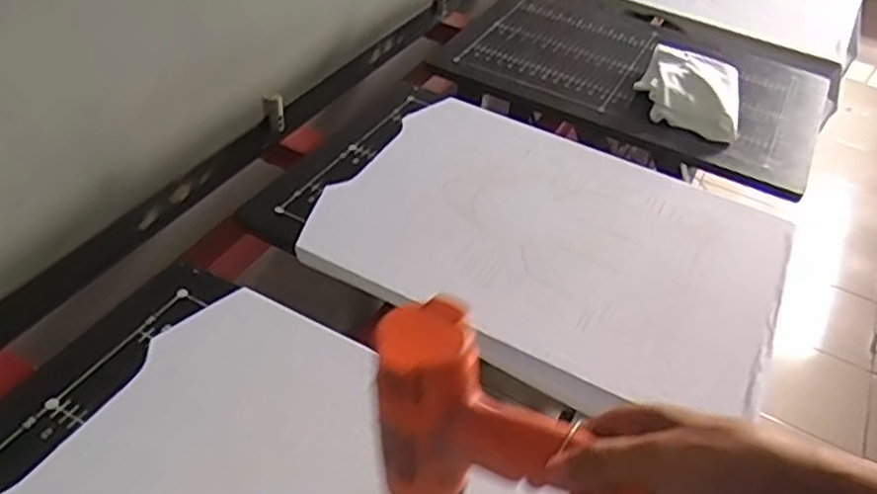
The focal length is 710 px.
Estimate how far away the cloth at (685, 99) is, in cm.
112.7
